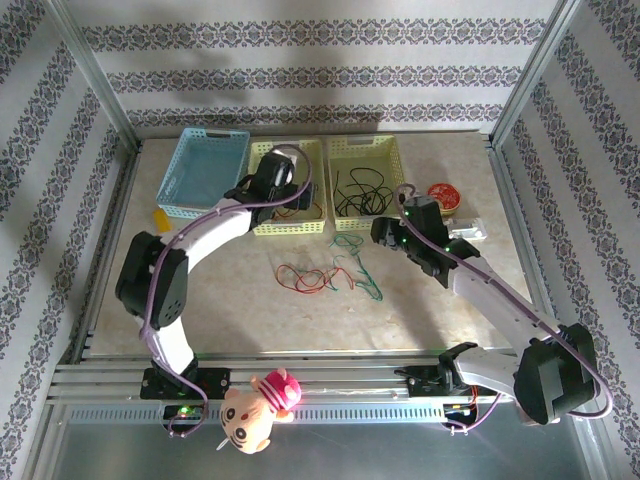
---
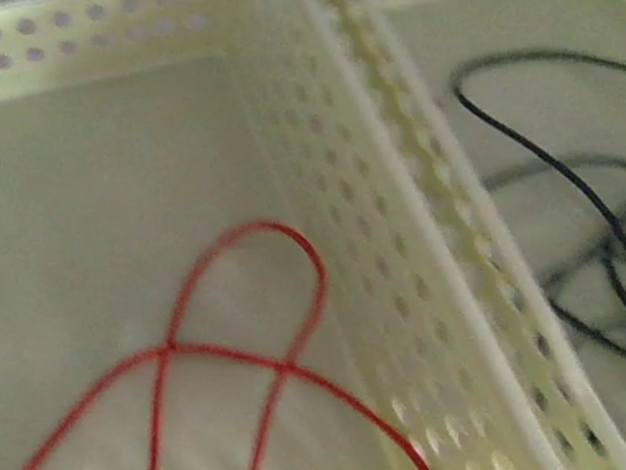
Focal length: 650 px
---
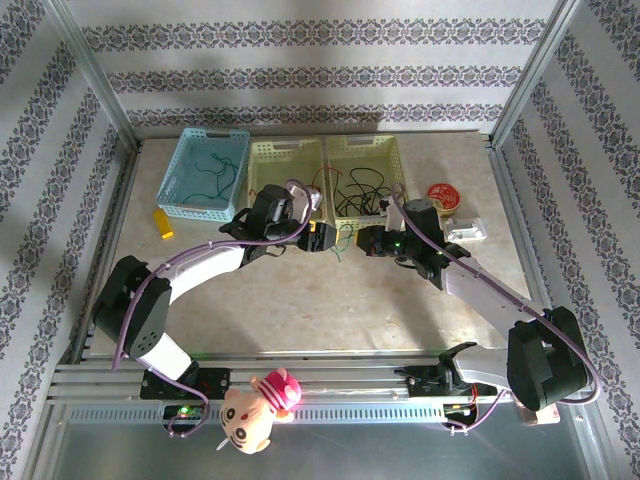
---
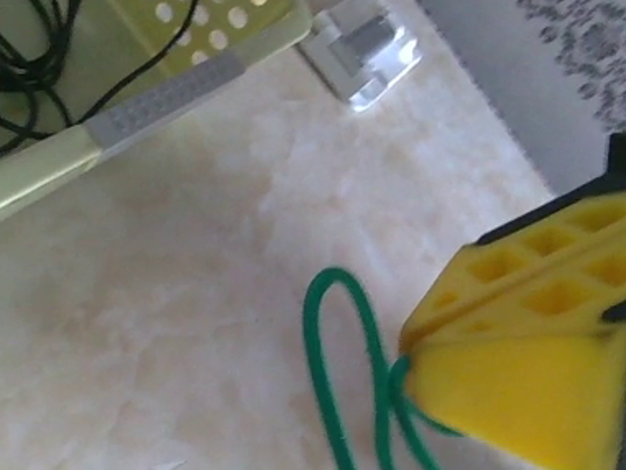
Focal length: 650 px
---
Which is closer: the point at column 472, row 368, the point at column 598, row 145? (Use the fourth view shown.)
point at column 472, row 368
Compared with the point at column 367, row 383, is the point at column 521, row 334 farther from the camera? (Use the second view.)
no
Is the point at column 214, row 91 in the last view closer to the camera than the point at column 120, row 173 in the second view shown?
yes
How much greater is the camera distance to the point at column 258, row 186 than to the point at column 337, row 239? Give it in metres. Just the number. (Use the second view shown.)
0.037
